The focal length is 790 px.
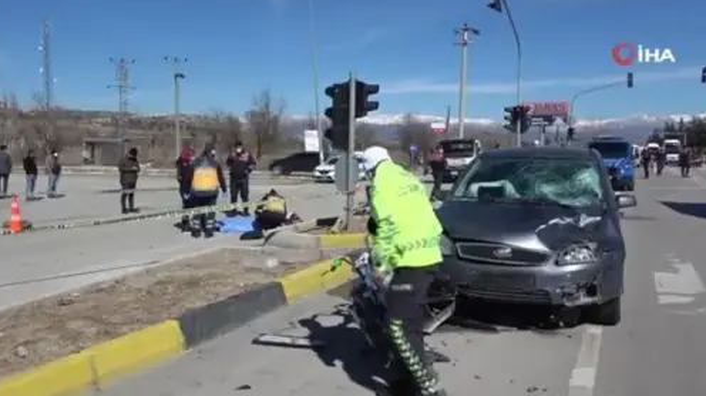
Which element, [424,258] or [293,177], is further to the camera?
[293,177]

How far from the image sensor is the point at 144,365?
241 inches

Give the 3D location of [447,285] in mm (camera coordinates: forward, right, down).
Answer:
(7048, 844, 780)

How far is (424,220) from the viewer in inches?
198

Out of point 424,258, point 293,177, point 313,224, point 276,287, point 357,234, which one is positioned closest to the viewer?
point 424,258

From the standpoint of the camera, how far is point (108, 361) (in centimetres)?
581

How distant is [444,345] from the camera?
6.67 m

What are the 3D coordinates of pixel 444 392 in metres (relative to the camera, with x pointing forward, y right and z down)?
(5.28, 0.61, 1.30)

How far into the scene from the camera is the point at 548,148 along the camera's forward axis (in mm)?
9137

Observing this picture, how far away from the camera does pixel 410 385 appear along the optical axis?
5.26m

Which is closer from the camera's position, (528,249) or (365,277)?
(365,277)

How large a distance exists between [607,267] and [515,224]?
2.84 feet

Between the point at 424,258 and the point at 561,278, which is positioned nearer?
the point at 424,258

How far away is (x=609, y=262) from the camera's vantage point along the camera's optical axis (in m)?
6.96

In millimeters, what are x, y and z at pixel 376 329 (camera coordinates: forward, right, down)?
(5597, 166, 933)

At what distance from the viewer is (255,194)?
29.2 metres

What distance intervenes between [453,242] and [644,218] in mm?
13568

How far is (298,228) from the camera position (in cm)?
1424

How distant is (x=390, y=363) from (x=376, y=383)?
31 cm

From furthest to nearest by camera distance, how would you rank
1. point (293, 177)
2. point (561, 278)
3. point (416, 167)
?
point (416, 167) → point (293, 177) → point (561, 278)

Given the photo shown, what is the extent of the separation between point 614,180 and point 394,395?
89.0 ft

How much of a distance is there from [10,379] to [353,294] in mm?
2377

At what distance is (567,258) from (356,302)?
2.13 m
